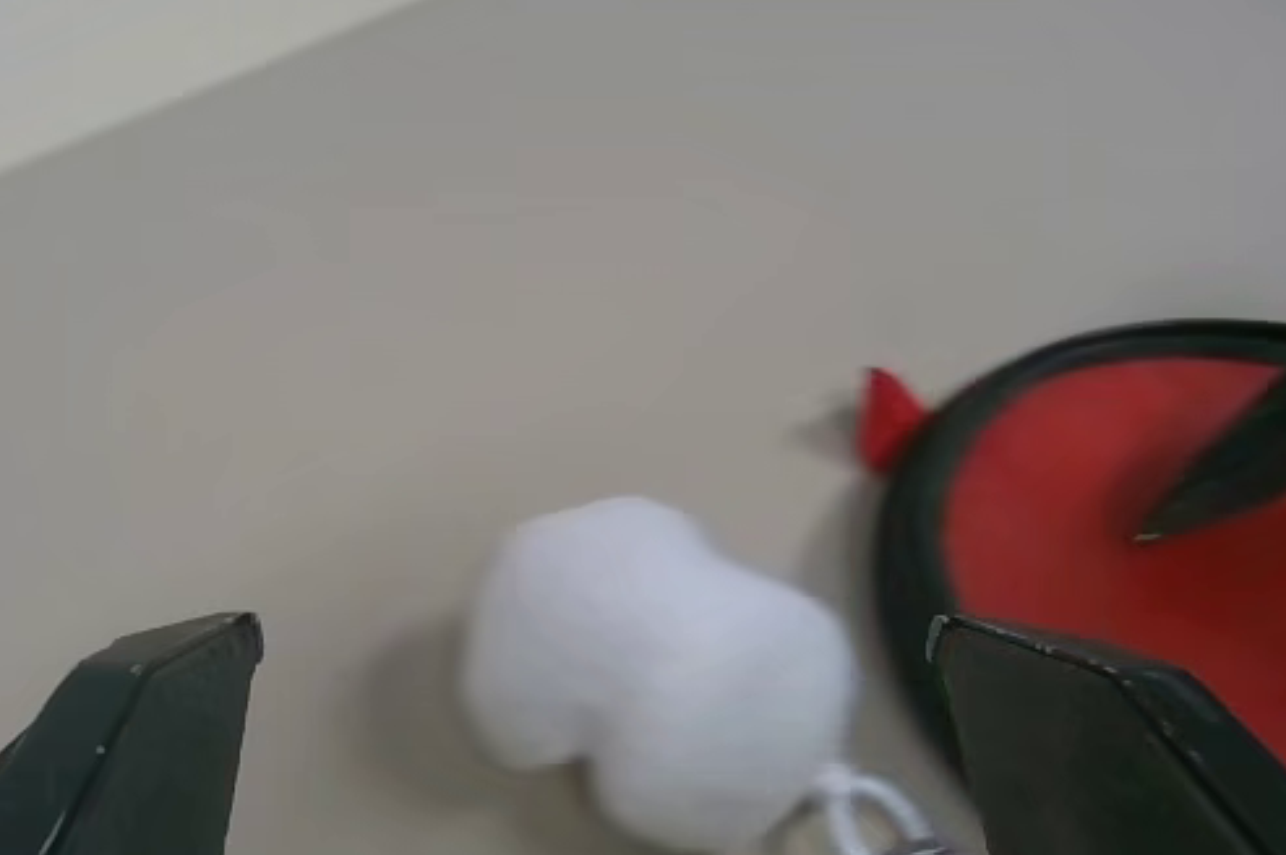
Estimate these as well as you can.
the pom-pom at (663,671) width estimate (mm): 47
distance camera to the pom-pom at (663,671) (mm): 170
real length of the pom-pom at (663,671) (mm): 68
